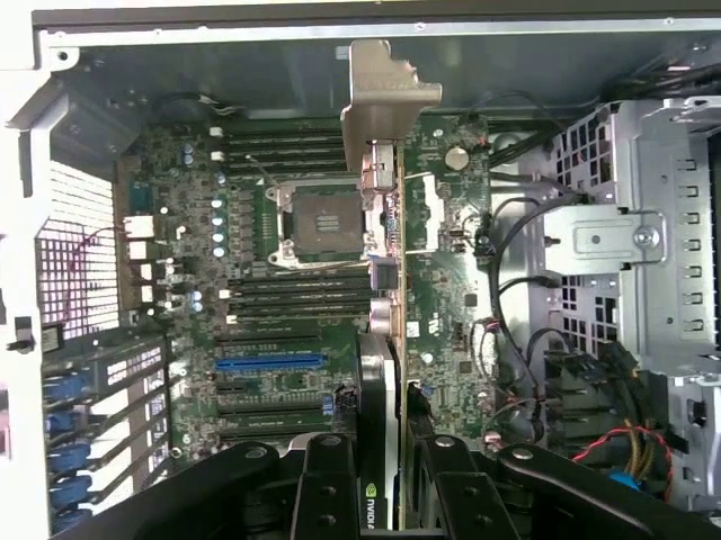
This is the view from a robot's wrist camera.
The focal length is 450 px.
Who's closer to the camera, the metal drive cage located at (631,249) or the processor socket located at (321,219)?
The metal drive cage.
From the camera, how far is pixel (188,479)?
88 mm.
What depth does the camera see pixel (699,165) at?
311 mm.
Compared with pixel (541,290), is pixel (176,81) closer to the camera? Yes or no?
Yes.
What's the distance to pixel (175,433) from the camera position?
380 mm.
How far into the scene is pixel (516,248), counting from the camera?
399 mm.
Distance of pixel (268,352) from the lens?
380 mm.
